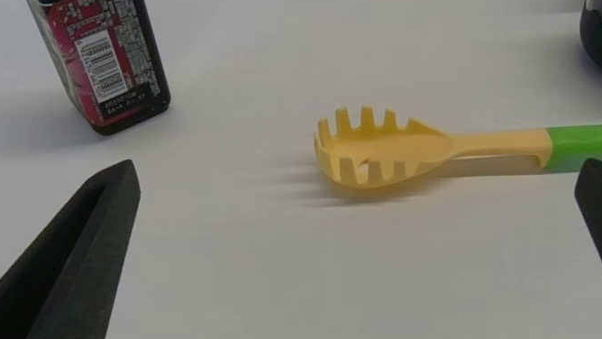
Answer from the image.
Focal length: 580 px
> Give me the range from the camera to the pasta spoon seen at (511, 144). Give it in cm. Format: JSON
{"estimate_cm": 28.2}
> Of the point at (455, 188) and the point at (330, 86), which is a longer way from the camera? Format: JSON
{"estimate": "point at (330, 86)"}
> Can you tell me whether the point at (533, 55) or the point at (408, 180) is closer to the camera? Format: JSON
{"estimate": "point at (408, 180)"}
> How distant is the point at (455, 188) from the pasta spoon seen at (511, 144)? Give it in cm. Format: JSON
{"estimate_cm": 3.4}
> the camera and the point at (100, 33) less than 22cm apart? Format: JSON
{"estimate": false}
> Between the point at (151, 260) and the point at (461, 80), which is at greater depth? Format: JSON
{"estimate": "point at (461, 80)"}
> Please determine how far apart the point at (151, 260) and the point at (533, 55) are. Give it in cm. Format: JSON
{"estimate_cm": 25.7}
> Let me check the distance from the point at (100, 33) to the point at (330, 86). Give it in cm. Format: JSON
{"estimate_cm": 13.4}
